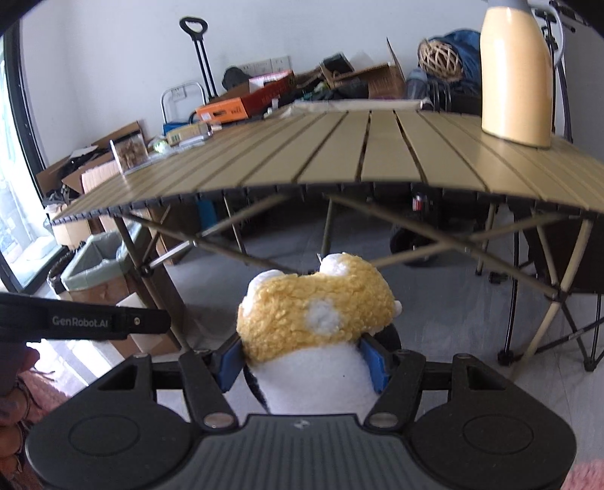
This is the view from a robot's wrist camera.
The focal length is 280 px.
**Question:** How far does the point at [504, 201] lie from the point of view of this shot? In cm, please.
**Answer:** around 19.3 centimeters

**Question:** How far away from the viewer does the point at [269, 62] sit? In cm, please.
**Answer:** around 104.3 centimeters

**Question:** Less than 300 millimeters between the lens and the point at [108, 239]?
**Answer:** no

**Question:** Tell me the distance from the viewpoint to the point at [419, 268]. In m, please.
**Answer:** around 0.867 meters

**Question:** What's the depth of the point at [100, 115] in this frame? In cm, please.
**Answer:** around 130.0 centimeters

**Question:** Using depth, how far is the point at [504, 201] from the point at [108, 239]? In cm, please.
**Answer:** around 92.1 centimeters

